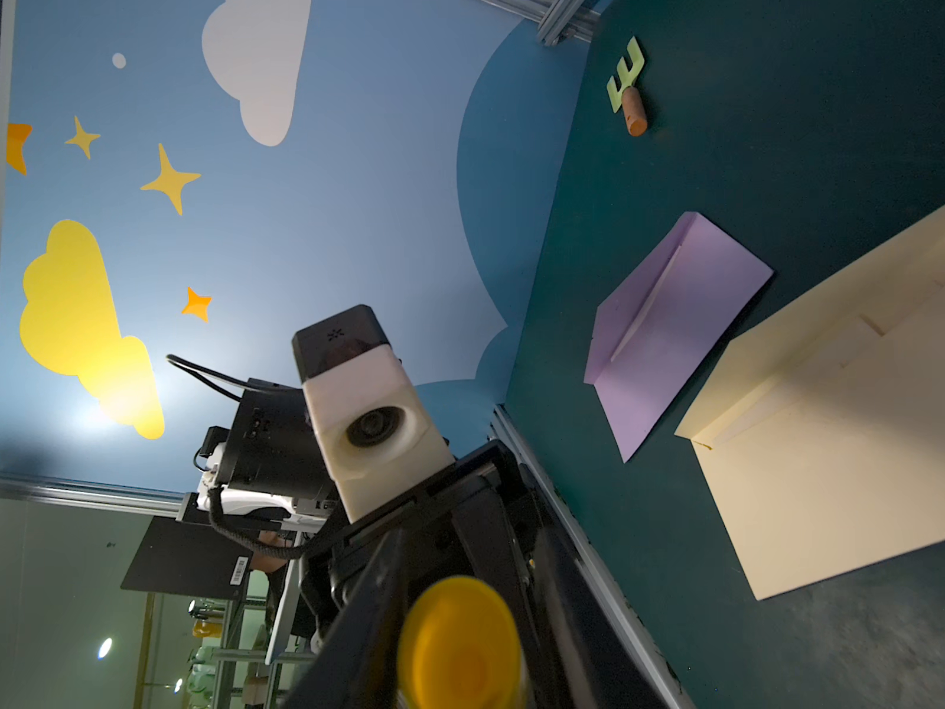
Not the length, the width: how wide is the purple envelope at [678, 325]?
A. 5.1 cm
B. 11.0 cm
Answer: B
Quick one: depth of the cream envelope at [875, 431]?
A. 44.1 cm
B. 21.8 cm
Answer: B
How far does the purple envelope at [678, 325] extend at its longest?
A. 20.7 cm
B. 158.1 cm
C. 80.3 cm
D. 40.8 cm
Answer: A
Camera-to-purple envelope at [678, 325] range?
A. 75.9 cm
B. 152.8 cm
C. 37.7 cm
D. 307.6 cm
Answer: C
